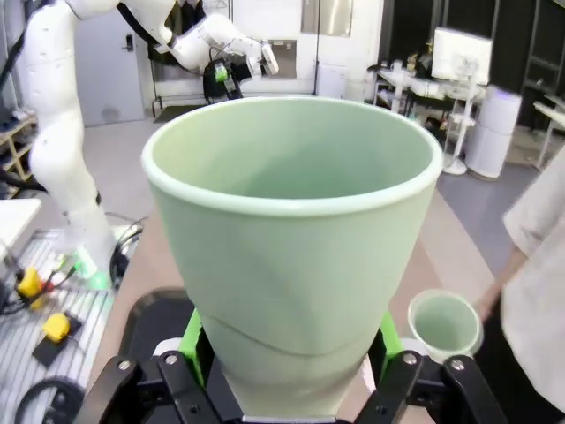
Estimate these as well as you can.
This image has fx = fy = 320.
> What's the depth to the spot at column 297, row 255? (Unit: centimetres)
I'd estimate 6.1 centimetres.
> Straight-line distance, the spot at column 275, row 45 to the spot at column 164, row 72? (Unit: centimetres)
Looks like 143.9 centimetres.
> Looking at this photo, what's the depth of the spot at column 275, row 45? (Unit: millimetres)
The spot at column 275, row 45 sits about 3418 millimetres away.
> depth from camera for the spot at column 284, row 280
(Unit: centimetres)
I'd say 6.5 centimetres.
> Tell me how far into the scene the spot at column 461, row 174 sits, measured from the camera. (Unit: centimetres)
Its depth is about 267.0 centimetres.
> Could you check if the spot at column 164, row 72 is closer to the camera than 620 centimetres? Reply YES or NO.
YES
